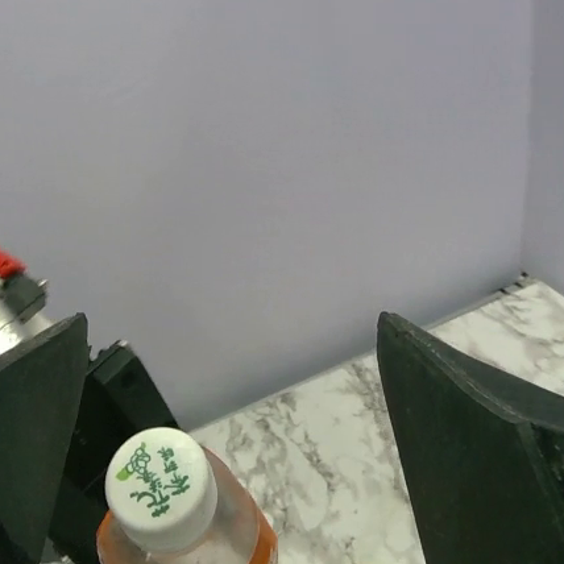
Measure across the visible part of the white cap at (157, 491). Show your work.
Actual size ~ 2.9 cm
Edges: (109, 508), (213, 473)
Size in the image = sqrt((213 - 109)**2 + (508 - 473)**2) = 110 px
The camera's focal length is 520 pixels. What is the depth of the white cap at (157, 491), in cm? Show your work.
Distance = focal length * actual size / size in the image = 520 * 2.9 / 110 = 13.7 cm
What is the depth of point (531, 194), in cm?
82.3
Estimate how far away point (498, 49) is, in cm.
69.2
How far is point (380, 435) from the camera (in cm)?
71.8
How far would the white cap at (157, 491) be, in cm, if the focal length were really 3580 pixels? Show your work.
Distance = focal length * actual size / size in the image = 3580 * 2.9 / 110 = 94.4 cm
